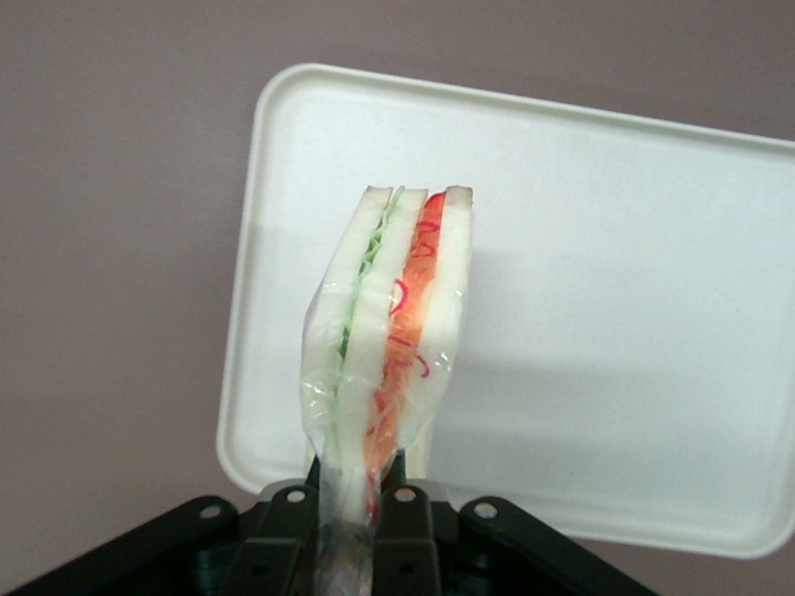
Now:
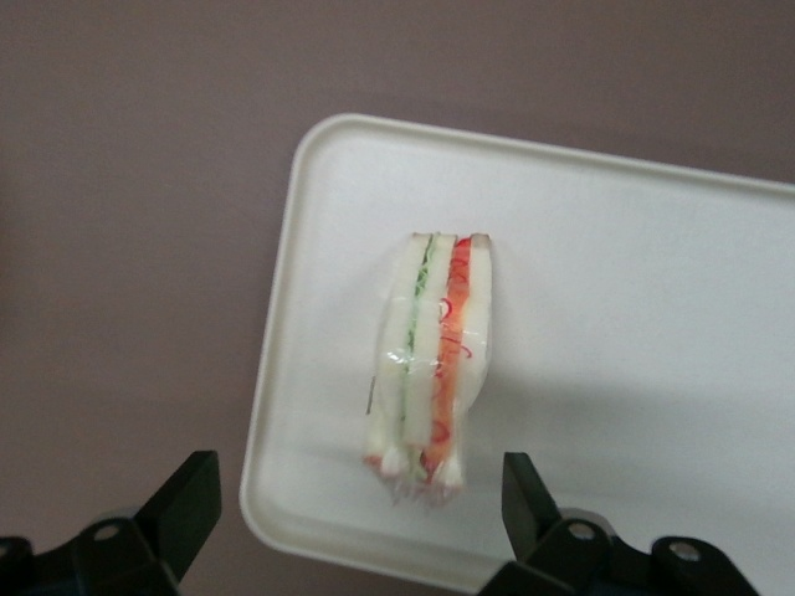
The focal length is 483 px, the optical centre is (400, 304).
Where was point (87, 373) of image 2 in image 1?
[47, 334]
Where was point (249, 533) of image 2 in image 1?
[226, 483]
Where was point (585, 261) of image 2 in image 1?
[540, 206]
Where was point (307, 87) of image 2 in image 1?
[266, 36]
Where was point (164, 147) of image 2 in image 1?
[117, 97]
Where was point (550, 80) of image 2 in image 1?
[504, 32]
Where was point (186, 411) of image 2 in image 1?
[156, 367]
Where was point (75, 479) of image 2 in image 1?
[40, 444]
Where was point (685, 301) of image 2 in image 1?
[629, 240]
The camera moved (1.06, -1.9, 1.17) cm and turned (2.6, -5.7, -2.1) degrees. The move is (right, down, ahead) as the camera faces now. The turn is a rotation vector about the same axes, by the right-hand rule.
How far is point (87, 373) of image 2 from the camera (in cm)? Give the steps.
Same point in image 1: (47, 334)
Lens distortion: small
Without the rotation = (47, 334) rotated by (-2.6, 5.7, 2.1) degrees = (114, 342)
Parallax in y = 342 - 373 = -31 px
Pixels from centre = 342 - 304 = 38 px
Depth = (focal length × move down - pixels from centre × move ahead) / parallax = (483 × (-1.9) - 38 × 1.17) / (-31) = (-917.7 - 44.46) / (-31) = -962.16 / (-31) = 31.0 cm
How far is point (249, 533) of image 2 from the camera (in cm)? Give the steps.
Same point in image 1: (226, 483)
Lens distortion: small
Without the rotation = (226, 483) rotated by (-2.6, 5.7, 2.1) degrees = (269, 497)
Parallax in y = 497 - 533 = -36 px
Pixels from centre = 497 - 304 = 193 px
Depth = (focal length × move down - pixels from centre × move ahead) / parallax = (483 × (-1.9) - 193 × 1.17) / (-36) = (-917.7 - 225.81) / (-36) = -1143.51 / (-36) = 31.8 cm
